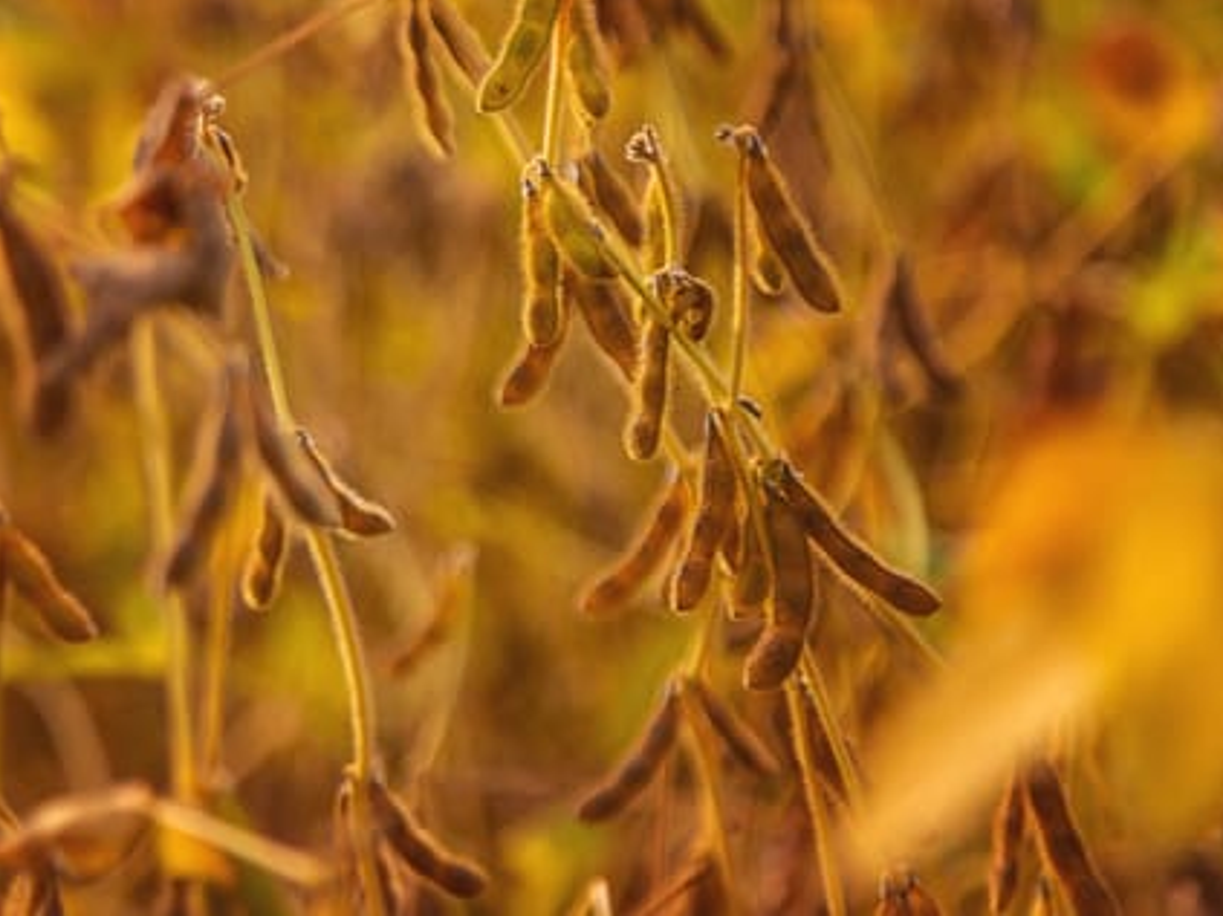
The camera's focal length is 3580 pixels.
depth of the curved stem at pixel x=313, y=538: 65.3 cm
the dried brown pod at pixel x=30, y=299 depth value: 78.1 cm
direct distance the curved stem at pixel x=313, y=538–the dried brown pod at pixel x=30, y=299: 15.2 cm
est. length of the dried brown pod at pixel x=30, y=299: 5.8 cm
